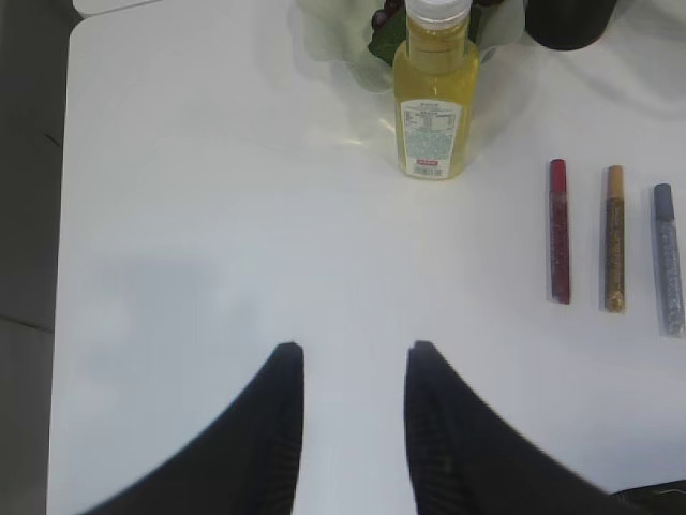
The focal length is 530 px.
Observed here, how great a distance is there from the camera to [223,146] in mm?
534

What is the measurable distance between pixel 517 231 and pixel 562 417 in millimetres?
155

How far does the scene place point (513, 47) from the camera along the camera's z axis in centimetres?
53.1

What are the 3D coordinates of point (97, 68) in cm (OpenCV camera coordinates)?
(-27.5, -19.1, 59.4)

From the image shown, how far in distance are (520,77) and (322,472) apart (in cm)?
40.2

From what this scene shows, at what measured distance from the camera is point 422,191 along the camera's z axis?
1.600 ft

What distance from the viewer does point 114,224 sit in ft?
1.703

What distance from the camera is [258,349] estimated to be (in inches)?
17.94

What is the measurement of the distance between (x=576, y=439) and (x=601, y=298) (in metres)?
0.113

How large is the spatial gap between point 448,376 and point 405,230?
0.380 metres

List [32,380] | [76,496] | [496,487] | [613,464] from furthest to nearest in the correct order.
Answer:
[32,380] > [76,496] > [613,464] > [496,487]

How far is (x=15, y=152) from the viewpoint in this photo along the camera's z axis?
0.873 m

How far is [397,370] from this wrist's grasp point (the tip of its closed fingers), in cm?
32.6

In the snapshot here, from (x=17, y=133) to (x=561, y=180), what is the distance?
849 mm

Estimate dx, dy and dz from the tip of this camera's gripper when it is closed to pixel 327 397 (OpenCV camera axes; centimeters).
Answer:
(-1.6, 9.8, 31.4)

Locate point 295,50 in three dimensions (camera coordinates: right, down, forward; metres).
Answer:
(-0.052, -0.201, 0.565)

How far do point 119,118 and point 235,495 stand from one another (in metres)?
0.571

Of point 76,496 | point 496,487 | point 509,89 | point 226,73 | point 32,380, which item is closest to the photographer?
point 496,487

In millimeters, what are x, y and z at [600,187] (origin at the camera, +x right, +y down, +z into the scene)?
(226, -46, 466)

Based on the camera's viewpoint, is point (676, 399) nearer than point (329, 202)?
Yes

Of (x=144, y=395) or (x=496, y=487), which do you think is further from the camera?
(x=144, y=395)

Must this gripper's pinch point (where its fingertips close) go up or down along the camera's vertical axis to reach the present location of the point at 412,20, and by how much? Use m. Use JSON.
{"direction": "up", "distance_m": 0.167}

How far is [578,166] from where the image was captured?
47.6 cm

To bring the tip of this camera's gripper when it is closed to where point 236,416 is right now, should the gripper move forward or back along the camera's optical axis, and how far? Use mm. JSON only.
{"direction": "back", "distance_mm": 34}

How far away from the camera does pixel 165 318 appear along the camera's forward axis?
18.79 inches

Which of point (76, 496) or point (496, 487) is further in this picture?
point (76, 496)

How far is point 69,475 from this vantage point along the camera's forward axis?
441 mm
